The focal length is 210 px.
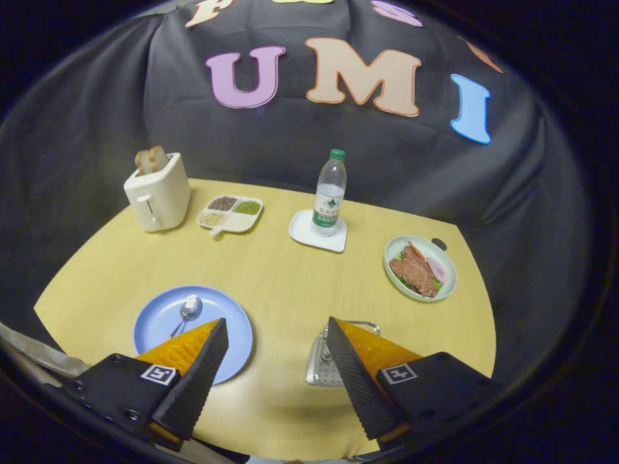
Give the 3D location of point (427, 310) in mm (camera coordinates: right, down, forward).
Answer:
(259, 186, 370)

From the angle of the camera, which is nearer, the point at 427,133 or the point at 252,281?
the point at 252,281

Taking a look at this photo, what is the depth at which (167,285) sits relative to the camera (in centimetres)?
34.8

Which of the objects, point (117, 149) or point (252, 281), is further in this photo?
point (117, 149)

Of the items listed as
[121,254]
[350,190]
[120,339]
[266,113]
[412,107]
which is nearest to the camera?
[120,339]

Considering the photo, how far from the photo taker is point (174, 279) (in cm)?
36.4

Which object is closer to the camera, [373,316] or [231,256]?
[373,316]

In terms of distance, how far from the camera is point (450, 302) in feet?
1.270

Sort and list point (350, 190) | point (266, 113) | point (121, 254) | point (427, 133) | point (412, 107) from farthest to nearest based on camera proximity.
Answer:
point (350, 190), point (266, 113), point (427, 133), point (412, 107), point (121, 254)

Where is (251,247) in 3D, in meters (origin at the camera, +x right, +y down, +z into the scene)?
(-0.131, 0.040, 0.461)

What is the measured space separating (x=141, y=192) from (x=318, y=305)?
0.483 meters

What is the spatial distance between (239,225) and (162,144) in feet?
1.977

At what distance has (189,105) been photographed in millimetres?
520

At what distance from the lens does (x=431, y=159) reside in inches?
21.13

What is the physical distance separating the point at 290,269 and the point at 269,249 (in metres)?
0.075

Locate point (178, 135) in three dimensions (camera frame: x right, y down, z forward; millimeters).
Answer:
(-481, -436, 613)

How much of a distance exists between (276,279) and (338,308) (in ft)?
0.450

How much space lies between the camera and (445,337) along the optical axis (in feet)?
1.044

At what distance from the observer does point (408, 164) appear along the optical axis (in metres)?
0.572

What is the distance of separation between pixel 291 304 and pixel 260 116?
603 mm

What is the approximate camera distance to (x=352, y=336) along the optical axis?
4.54 inches

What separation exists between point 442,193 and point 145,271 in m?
0.886

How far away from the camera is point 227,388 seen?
8.45 inches
